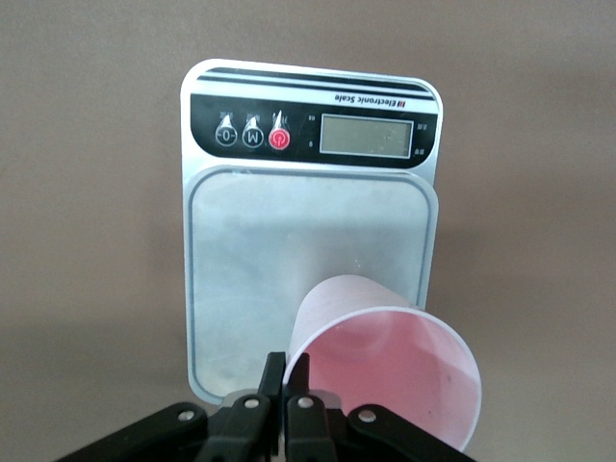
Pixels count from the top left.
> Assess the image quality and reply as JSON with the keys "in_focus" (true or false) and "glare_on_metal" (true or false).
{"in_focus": true, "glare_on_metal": true}
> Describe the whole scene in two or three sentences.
A black gripper reaches in from the bottom of the view, with its fingers at the rim of a pink cup. Behind the cup is a silver electronic scale with a black control panel, three round buttons and a small display. Both are on a plain brownish surface.
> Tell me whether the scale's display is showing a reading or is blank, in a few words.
It's blank.
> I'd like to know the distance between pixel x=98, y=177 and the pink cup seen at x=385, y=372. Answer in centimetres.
~20.1 cm
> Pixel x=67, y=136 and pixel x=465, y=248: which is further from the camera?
Pixel x=465, y=248
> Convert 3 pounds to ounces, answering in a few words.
48 ounces
